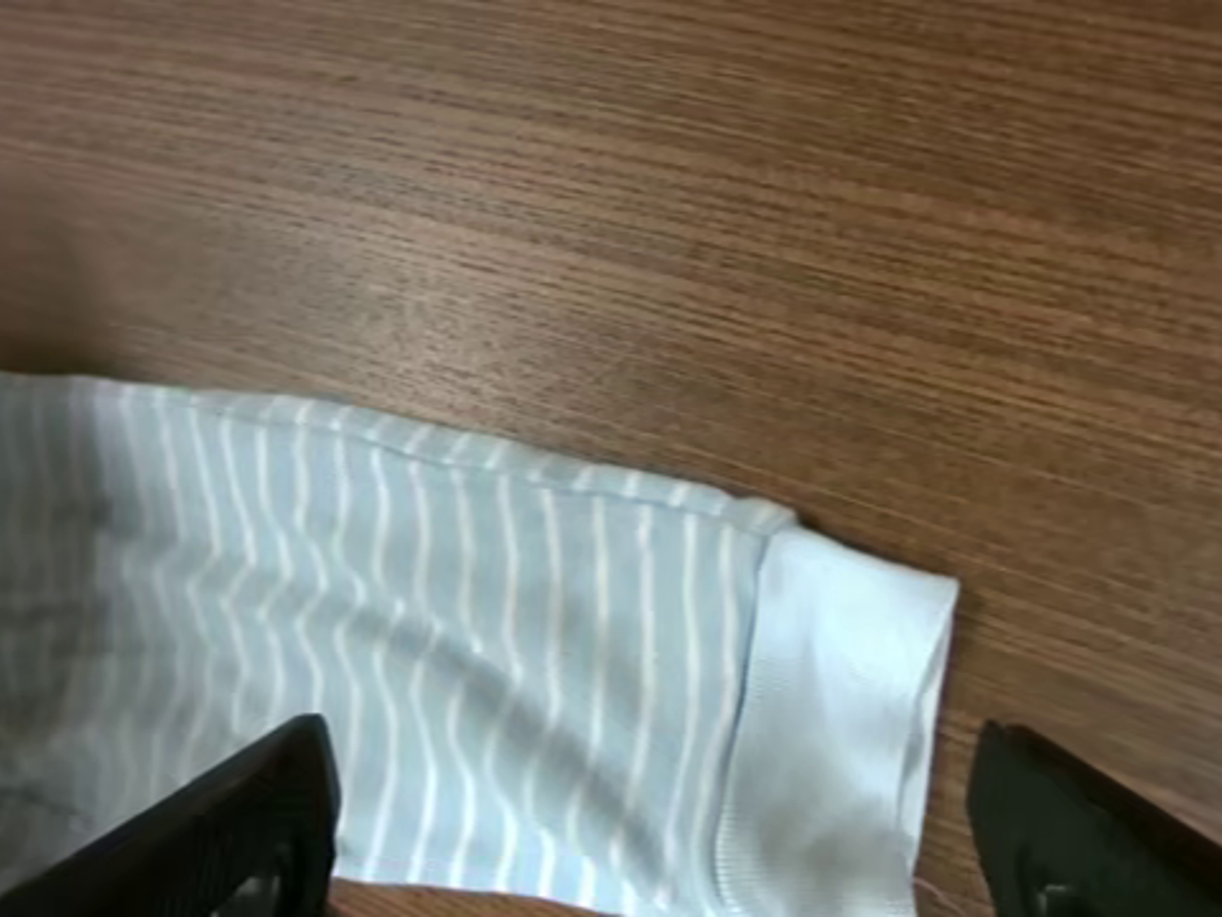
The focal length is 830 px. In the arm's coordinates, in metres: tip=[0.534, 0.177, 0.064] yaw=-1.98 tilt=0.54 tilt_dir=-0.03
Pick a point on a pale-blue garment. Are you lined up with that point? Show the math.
Pale-blue garment: pixel (614, 673)
Spot straight below the gripper: (747, 657)
Error right in the image ≈ -0.027 m
Error up in the image ≈ -0.005 m
Image right, in the arm's axes = (cos(yaw), sin(yaw)) = (cos(-1.98), sin(-1.98)) = (-0.398, -0.917)
Image up, in the arm's axes = (-sin(yaw), cos(yaw)) = (0.917, -0.398)
Move = error right · image right + error up · image up = -0.027 · (-0.398, -0.917) + (-0.005) · (0.917, -0.398) = (0.006, 0.027) m
New position = tip + move = (0.534, 0.177) + (0.006, 0.027) = (0.540, 0.204) m
Distance to move = √(0.006² + 0.027²) = 0.028 m
Lined up (within 0.02 m)? 0.028 ≥ 0.02, so no
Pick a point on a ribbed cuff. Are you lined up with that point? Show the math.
Ribbed cuff: pixel (851, 622)
Spot straight below the gripper: (747, 657)
Error right in the image ≈ 0.020 m
Error up in the image ≈ 0.007 m
Image right, in the arm's axes = (cos(yaw), sin(yaw)) = (cos(-1.98), sin(-1.98)) = (-0.398, -0.917)
Image up, in the arm's axes = (-sin(yaw), cos(yaw)) = (0.917, -0.398)
Move = error right · image right + error up · image up = 0.020 · (-0.398, -0.917) + 0.007 · (0.917, -0.398) = (-0.002, -0.021) m
New position = tip + move = (0.534, 0.177) + (-0.002, -0.021) = (0.532, 0.156) m
Distance to move = √((-0.002)² + (-0.021)²) = 0.021 m
Lined up (within 0.02 m)? 0.021 ≥ 0.02, so no
